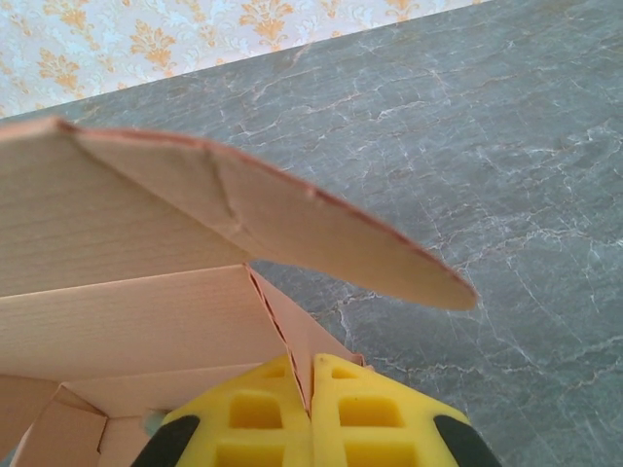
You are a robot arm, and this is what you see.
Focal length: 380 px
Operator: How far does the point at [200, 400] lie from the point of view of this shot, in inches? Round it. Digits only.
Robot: 3
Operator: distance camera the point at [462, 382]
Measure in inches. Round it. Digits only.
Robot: 7
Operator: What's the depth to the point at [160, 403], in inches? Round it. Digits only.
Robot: 7
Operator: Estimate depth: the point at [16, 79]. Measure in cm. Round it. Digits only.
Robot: 50
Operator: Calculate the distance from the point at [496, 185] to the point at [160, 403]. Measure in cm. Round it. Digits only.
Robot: 22
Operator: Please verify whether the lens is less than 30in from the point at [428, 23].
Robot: Yes.
